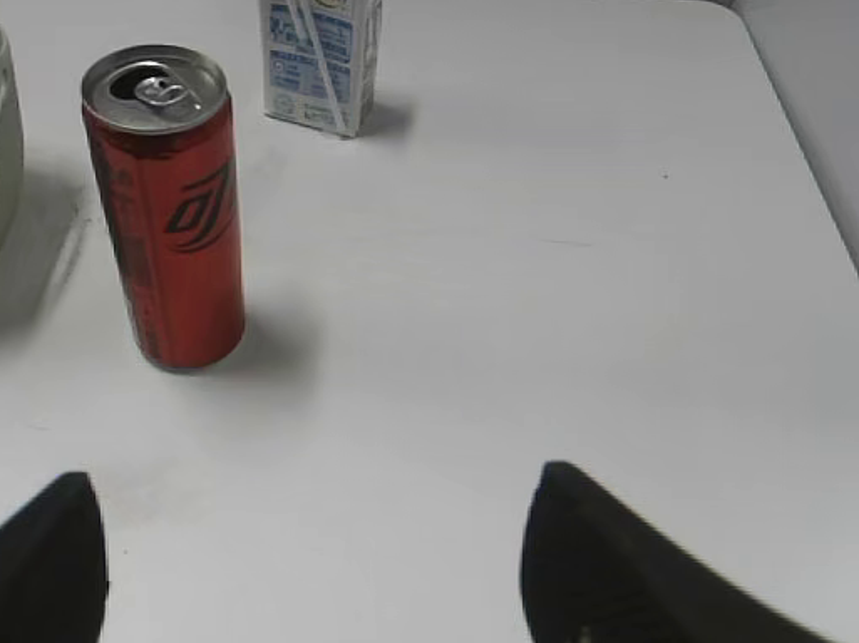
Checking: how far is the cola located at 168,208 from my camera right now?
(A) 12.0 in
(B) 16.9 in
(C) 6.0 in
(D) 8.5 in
A

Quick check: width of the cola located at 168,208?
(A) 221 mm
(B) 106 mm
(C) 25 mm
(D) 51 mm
D

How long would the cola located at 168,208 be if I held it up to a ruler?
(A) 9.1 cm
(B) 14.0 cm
B

